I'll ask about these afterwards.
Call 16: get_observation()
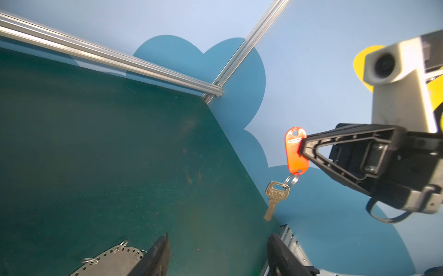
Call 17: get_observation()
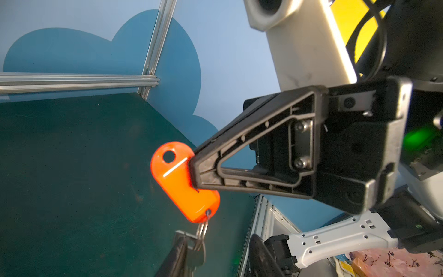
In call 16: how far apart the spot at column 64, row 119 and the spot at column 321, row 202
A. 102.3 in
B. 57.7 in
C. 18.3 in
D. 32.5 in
D
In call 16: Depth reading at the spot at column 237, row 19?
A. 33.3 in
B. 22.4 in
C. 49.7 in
B
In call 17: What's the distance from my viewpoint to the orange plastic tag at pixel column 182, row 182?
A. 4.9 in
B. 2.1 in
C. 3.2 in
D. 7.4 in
C
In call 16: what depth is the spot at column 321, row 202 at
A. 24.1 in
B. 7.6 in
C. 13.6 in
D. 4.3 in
A
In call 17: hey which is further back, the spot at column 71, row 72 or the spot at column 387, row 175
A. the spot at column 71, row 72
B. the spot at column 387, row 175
A
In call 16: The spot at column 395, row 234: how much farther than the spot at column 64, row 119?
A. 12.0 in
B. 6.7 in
B
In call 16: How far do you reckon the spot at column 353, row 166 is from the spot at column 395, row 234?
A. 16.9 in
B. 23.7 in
B
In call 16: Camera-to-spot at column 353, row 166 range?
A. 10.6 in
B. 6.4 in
B
